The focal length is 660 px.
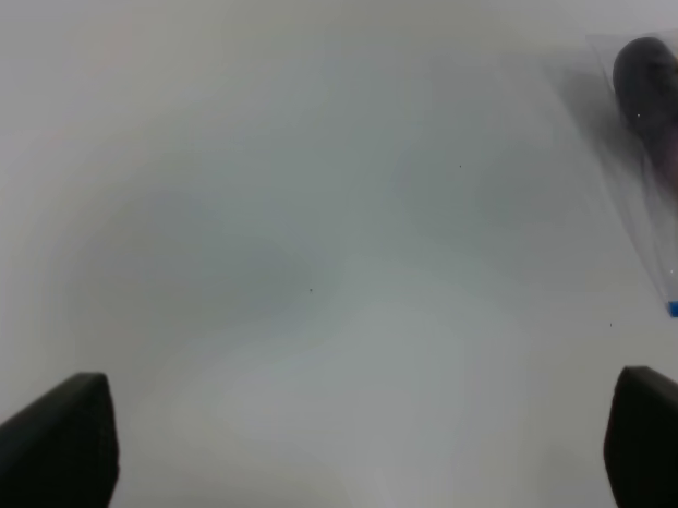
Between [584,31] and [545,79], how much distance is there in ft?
0.196

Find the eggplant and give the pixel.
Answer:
[652, 81]

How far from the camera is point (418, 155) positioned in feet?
1.349

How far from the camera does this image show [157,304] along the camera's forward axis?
0.362 meters

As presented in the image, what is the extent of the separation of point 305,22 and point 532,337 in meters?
0.273

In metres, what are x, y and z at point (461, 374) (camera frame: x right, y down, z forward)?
(0.063, 0.062, 0.341)

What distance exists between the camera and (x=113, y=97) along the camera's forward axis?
43.5 cm

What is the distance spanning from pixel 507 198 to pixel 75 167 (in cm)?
26.1

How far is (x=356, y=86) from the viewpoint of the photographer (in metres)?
0.441

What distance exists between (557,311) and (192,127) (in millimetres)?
246

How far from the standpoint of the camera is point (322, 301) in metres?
0.364

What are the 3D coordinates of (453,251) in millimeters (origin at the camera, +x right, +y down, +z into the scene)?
(66, -2, 378)

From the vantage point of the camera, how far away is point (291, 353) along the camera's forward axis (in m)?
0.349

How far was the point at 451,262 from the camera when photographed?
0.375m

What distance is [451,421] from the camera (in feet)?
1.076

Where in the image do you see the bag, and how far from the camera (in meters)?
(646, 207), 0.391 meters
